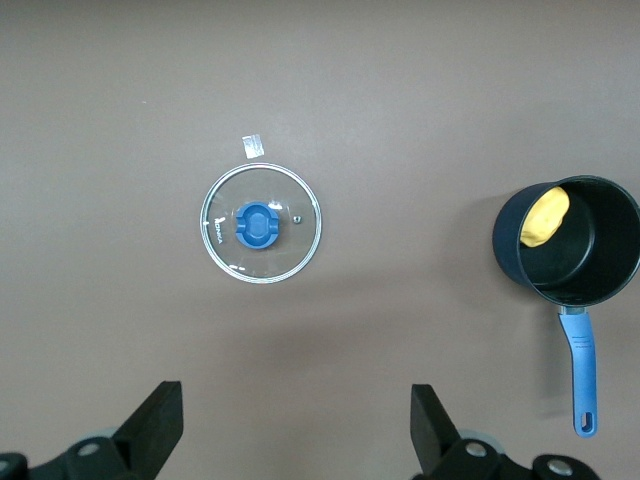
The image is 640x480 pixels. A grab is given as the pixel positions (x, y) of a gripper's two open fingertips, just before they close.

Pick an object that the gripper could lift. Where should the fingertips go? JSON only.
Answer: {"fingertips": [[247, 197], [272, 250]]}

